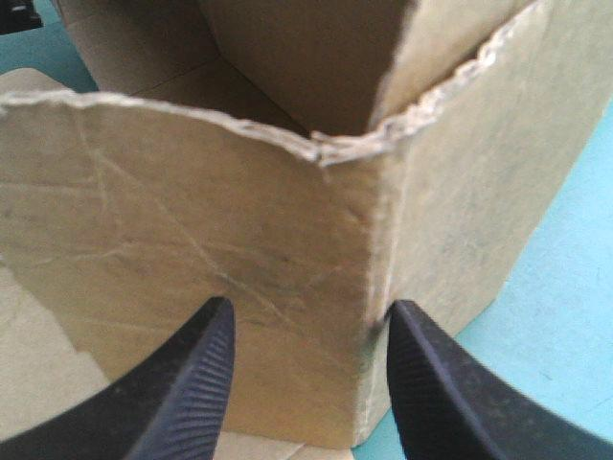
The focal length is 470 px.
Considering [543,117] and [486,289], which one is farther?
[486,289]

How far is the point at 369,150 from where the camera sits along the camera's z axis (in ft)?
0.255

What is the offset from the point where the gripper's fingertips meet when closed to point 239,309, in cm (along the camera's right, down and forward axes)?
(-1.8, -0.6, 0.1)

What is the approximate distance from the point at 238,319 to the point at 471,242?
75mm

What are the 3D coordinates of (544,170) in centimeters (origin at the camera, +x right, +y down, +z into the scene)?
(8.0, -1.3, 16.0)

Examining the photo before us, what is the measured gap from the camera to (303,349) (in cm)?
13.3

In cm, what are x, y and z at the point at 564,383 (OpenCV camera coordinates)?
(11.5, 7.8, 21.2)

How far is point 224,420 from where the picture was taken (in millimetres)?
198

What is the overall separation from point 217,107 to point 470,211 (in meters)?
0.242

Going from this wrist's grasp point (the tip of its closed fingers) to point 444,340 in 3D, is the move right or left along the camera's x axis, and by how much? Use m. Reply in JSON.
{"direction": "right", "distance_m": 0.027}

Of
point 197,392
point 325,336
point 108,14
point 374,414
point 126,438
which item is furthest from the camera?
point 108,14

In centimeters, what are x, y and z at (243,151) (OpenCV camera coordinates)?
(-1.1, -1.0, 8.3)

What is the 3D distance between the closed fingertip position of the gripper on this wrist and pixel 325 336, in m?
0.005

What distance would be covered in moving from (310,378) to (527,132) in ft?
0.309

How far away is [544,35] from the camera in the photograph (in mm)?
97

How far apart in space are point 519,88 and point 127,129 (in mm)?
81

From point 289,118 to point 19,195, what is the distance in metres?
0.232

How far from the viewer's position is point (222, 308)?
0.109m

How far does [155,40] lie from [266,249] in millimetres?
292

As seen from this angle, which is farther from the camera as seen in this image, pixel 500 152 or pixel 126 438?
pixel 500 152

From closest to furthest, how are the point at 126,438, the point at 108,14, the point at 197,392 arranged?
the point at 126,438 → the point at 197,392 → the point at 108,14

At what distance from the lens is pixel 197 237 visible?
0.344 ft

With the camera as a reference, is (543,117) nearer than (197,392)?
No

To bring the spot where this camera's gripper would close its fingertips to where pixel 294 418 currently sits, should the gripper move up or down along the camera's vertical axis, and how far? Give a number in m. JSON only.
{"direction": "down", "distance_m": 0.047}

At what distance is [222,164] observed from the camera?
87 mm

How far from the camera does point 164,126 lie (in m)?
0.083

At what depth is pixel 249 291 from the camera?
117mm
